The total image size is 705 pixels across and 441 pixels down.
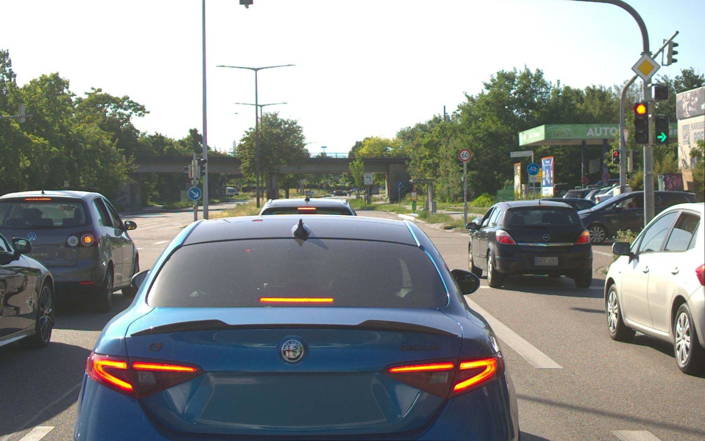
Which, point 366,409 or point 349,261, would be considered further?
point 349,261

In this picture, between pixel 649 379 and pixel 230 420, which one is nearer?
pixel 230 420

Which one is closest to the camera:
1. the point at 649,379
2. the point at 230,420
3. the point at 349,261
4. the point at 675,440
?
the point at 230,420

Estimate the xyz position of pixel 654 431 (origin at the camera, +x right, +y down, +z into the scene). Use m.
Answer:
(2.01, 1.42, 8.31)

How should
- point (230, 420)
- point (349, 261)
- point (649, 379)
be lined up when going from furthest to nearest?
point (649, 379), point (349, 261), point (230, 420)

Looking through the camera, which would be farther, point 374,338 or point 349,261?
point 349,261

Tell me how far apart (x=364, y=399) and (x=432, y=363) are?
28cm

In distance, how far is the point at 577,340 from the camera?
1358 cm

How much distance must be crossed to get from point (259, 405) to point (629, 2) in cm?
2144

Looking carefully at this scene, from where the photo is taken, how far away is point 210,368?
4.57 m

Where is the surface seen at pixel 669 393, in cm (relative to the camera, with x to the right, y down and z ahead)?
(256, 141, 1009)

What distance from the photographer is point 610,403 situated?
31.0ft

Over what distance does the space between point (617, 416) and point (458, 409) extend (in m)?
4.51

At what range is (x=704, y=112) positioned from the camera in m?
66.9

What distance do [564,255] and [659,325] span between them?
797 cm

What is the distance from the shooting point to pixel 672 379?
1080 centimetres

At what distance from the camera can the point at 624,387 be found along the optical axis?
10.3m

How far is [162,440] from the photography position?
4.61 m

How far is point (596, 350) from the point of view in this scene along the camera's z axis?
1277 cm

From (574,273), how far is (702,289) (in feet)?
31.7

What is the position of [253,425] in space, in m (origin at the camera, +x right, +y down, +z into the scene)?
(-0.36, 0.78, 4.71)

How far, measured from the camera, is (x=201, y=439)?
462 centimetres

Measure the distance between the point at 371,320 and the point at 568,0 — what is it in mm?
20808
